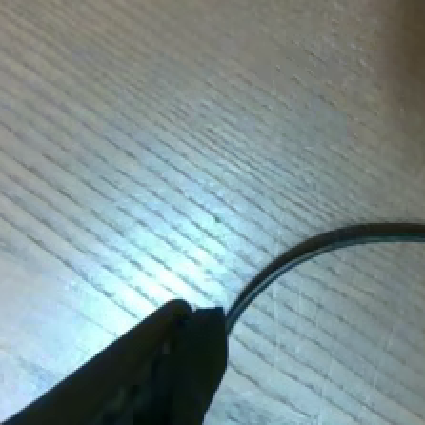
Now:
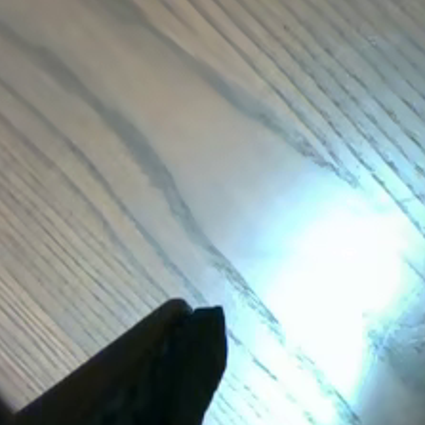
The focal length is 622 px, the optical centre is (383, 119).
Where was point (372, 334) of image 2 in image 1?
hidden
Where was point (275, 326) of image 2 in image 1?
out of view
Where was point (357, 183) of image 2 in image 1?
[12, 249]
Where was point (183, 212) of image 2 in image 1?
out of view
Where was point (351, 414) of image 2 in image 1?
out of view
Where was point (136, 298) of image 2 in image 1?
out of view
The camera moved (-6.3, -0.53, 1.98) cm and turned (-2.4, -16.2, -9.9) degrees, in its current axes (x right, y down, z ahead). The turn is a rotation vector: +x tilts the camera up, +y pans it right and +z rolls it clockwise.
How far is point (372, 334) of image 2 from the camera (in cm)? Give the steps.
In image 1: hidden, so can't triangulate
Estimated depth ≈ 24.0 cm
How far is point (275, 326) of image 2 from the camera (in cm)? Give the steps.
In image 1: out of view, so can't triangulate
Estimated depth ≈ 24.9 cm
